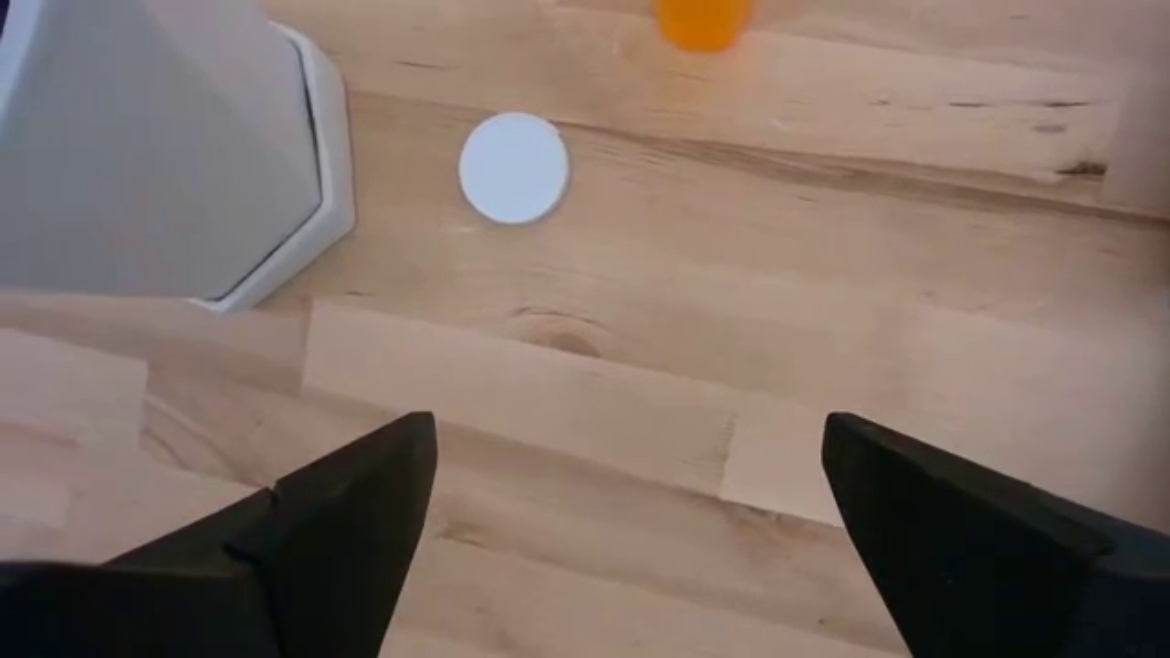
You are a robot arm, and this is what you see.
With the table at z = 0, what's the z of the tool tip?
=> 13.7 centimeters
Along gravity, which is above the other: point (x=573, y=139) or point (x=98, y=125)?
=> point (x=98, y=125)
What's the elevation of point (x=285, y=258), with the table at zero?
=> 2.1 centimeters
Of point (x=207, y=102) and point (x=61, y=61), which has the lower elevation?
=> point (x=207, y=102)
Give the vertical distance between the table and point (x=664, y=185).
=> 0.0 centimeters
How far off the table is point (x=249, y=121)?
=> 7.2 centimeters
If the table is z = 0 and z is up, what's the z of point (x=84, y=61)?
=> 12.9 centimeters
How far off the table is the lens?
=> 24.5 centimeters
